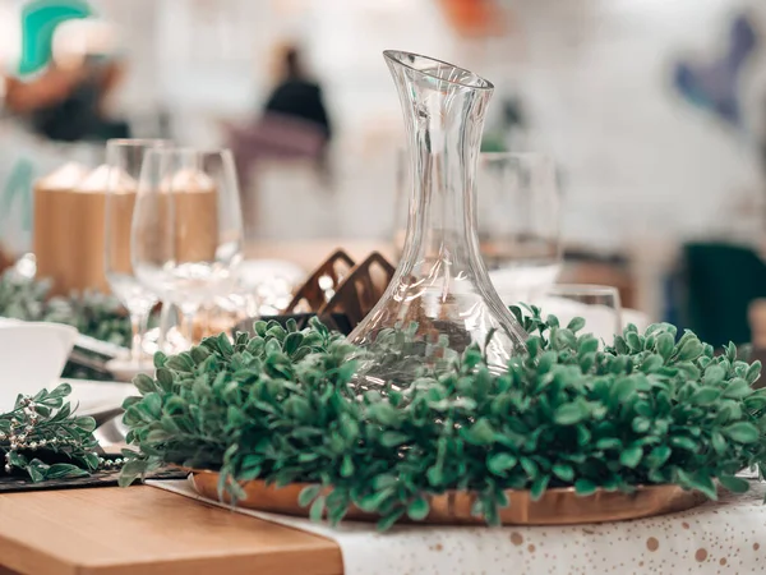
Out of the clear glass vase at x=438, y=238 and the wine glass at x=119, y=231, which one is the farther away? Comparing the clear glass vase at x=438, y=238 with the wine glass at x=119, y=231, the object at greater depth is the wine glass.
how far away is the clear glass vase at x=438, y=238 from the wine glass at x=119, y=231 The estimated distance from the clear glass vase at x=438, y=238 to the wine glass at x=119, y=231 is 0.58 meters.
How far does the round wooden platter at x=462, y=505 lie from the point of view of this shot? The estimated depth of the round wooden platter at x=462, y=505 from the camera is 1.28 meters.
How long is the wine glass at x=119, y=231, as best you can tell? In the real world, the longest dimension of the wine glass at x=119, y=231 is about 0.22 meters.
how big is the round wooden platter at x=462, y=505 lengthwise The true length of the round wooden platter at x=462, y=505, not its pixel size, is 0.33 meters.
